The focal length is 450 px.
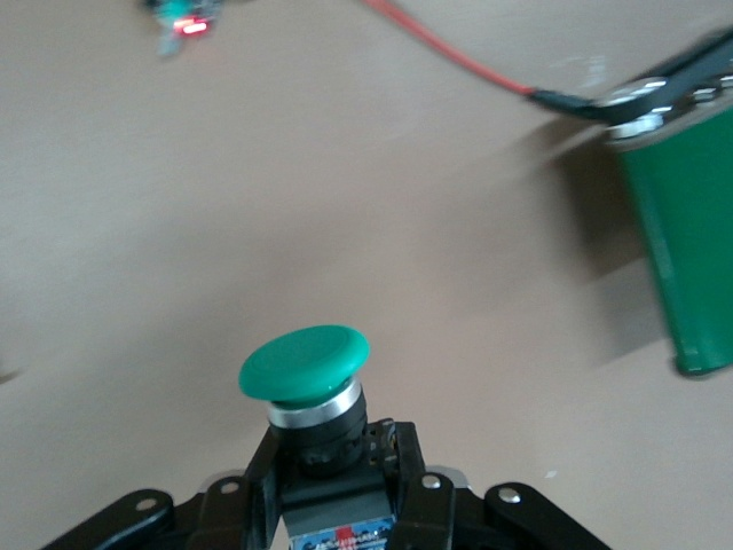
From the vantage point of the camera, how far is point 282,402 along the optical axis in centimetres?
12.6

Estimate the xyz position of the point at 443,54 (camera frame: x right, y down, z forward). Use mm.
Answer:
(43, -132, 258)

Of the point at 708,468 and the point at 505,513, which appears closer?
the point at 505,513

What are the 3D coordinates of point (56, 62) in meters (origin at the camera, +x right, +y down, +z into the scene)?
(-0.173, -0.120, 0.243)

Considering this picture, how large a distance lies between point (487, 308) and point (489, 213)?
0.069 m

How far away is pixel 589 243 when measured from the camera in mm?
306

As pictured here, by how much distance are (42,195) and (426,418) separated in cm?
29.9

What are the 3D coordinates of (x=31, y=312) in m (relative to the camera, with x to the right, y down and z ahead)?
(-0.222, 0.021, 0.288)

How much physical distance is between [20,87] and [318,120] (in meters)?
0.166

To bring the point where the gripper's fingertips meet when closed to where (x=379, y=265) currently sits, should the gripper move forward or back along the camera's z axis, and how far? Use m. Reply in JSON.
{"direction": "forward", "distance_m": 0.135}

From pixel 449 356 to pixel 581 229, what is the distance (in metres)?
0.128

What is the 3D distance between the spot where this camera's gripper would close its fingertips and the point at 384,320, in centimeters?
15.4

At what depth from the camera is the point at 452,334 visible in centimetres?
32.1

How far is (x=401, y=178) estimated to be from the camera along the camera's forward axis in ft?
0.920

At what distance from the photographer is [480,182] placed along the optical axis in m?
0.286

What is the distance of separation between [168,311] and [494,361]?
0.234 metres

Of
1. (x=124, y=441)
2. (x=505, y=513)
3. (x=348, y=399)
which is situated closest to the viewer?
(x=505, y=513)

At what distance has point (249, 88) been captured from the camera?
255 millimetres

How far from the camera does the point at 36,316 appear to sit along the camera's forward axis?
0.951 feet

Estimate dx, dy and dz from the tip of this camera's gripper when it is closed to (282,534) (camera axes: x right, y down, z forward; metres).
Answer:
(-0.030, 0.054, 0.036)

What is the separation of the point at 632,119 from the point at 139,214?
281 mm

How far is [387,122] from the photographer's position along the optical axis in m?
0.269

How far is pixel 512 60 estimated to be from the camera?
26.2 centimetres

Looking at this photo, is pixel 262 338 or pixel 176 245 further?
pixel 262 338

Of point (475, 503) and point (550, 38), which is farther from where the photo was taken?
point (550, 38)

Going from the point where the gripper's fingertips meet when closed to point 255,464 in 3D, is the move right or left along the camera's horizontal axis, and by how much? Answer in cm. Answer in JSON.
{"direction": "left", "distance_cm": 2.3}

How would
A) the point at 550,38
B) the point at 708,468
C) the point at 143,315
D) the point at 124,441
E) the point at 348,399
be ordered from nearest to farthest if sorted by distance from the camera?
the point at 348,399, the point at 550,38, the point at 143,315, the point at 124,441, the point at 708,468
